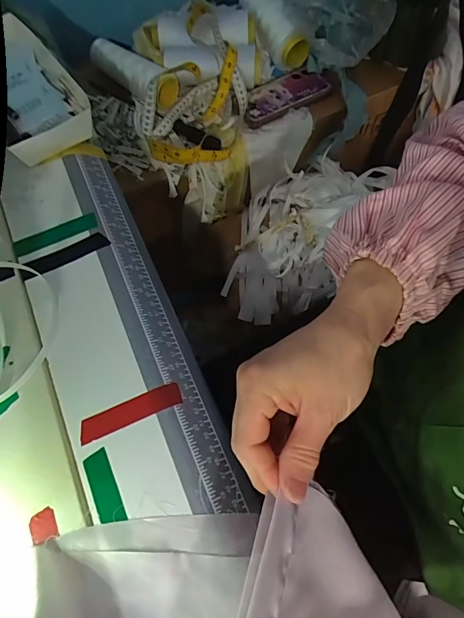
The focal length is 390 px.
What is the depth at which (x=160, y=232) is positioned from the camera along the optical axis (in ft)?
2.416

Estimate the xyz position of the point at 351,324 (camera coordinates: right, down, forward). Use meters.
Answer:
(0.072, 0.009, 0.235)

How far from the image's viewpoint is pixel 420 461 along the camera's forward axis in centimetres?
34.4

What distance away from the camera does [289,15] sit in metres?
0.644

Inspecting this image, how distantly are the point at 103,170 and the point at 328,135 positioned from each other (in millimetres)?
423

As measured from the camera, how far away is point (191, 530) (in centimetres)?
25.6

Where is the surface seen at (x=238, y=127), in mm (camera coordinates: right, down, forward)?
(10, -298, 640)

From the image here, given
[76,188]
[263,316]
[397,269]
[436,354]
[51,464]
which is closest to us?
[397,269]

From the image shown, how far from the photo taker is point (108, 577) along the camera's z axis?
247 millimetres

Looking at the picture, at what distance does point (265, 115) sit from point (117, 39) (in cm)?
38.8

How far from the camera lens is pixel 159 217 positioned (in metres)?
0.706

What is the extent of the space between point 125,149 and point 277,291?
0.337 meters

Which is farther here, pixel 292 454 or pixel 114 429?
pixel 114 429

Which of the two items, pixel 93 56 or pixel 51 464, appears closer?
pixel 51 464

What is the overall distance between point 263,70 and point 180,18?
18.4cm

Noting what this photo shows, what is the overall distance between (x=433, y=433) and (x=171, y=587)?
224 millimetres

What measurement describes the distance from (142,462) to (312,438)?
125 mm

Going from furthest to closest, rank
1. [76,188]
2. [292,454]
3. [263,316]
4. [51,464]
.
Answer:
[263,316] > [76,188] > [51,464] > [292,454]

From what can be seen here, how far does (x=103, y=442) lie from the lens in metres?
0.282

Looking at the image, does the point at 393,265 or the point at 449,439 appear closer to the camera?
the point at 393,265

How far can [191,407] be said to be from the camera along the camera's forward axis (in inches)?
11.71

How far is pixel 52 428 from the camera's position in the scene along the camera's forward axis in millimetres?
287

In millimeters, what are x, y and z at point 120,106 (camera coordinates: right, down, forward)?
(-191, -346, 669)
